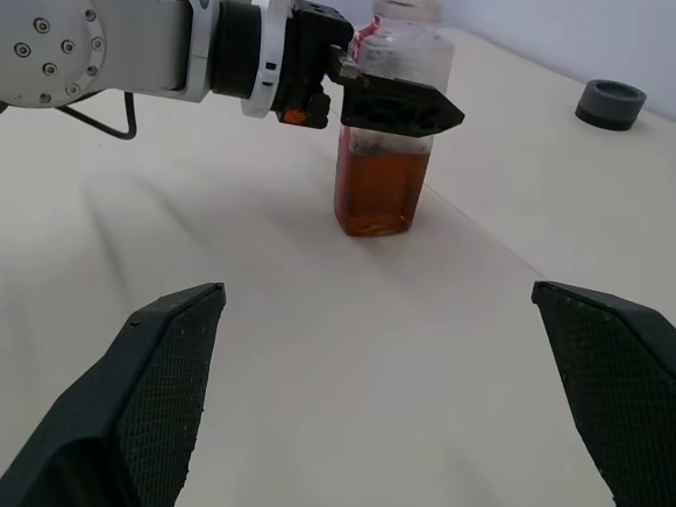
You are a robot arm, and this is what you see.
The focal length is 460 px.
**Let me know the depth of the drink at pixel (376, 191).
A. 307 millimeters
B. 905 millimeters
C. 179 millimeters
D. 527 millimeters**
A. 307 millimeters

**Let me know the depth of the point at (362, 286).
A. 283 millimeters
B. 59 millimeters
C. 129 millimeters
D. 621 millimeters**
A. 283 millimeters

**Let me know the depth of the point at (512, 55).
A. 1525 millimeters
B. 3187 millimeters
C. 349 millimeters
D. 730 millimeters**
D. 730 millimeters

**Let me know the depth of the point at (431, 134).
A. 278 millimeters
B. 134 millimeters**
A. 278 millimeters

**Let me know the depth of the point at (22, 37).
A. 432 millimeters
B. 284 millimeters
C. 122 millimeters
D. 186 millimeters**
D. 186 millimeters

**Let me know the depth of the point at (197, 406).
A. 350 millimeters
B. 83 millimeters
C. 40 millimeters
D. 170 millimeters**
B. 83 millimeters

